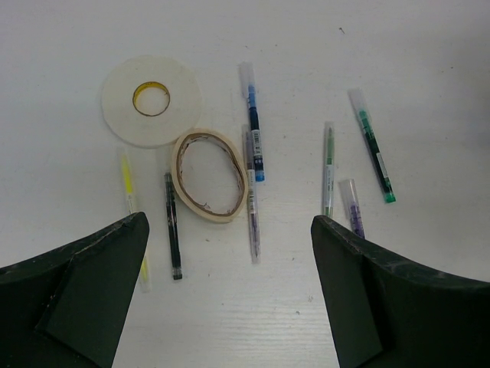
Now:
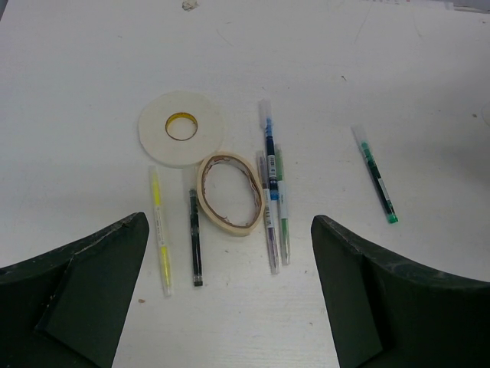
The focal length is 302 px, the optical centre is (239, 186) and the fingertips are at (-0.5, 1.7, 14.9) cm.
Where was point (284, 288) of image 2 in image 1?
[269, 277]
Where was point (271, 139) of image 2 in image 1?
[255, 111]
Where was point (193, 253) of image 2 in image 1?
[171, 245]
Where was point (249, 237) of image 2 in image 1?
[232, 224]
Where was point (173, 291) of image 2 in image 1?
[151, 285]
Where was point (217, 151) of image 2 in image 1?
[193, 127]
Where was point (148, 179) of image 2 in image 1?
[117, 164]
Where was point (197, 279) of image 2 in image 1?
[177, 272]
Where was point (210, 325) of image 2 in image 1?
[192, 318]
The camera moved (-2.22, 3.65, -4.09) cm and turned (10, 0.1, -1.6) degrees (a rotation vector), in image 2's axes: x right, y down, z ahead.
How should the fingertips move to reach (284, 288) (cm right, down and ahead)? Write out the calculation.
In image 1: (269, 277)
Lens distortion: small
Without the rotation = (269, 277) rotated by (-10, -0.1, 1.6) degrees = (267, 339)
Disparity in y = 339 − 288 = 51 px
Pixels from centre = 339 − 186 = 153 px
Depth = (focal length × move down − pixels from centre × move ahead) ÷ disparity = (302 × 3.65 − 153 × (-4.09)) ÷ 51 = (1102.3 − (-625.77)) ÷ 51 = 1728.07 ÷ 51 = 33.9 cm
Right of the camera = (x − centre x) × depth ÷ focal length = (284 − 239) × 33.9 ÷ 302 = 5.1 cm
Down from the camera = (y − centre y) × depth ÷ focal length = (288 − 186) × 33.9 ÷ 302 = 11.4 cm
Offset = (right, down, depth) − fingertips = (5.1, 11.4, 33.9) − (-0.5, 1.7, 14.9) = (5.6, 9.7, 19.0) cm
Between the fingers? no
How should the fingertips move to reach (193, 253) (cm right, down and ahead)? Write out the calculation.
In image 1: (171, 245)
Lens distortion: small
Without the rotation = (171, 245) rotated by (-10, -0.1, 1.6) degrees = (164, 300)
Disparity in y = 300 − 253 = 47 px
Pixels from centre = 300 − 186 = 114 px
Depth = (focal length × move down − pixels from centre × move ahead) ÷ disparity = (302 × 3.65 − 114 × (-4.09)) ÷ 47 = (1102.3 − (-466.26)) ÷ 47 = 1568.56 ÷ 47 = 33.4 cm
Right of the camera = (x − centre x) × depth ÷ focal length = (193 − 239) × 33.4 ÷ 302 = -5.1 cm
Down from the camera = (y − centre y) × depth ÷ focal length = (253 − 186) × 33.4 ÷ 302 = 7.4 cm
Offset = (right, down, depth) − fingertips = (-5.1, 7.4, 33.4) − (-0.5, 1.7, 14.9) = (-4.6, 5.7, 18.5) cm
Between the fingers? no
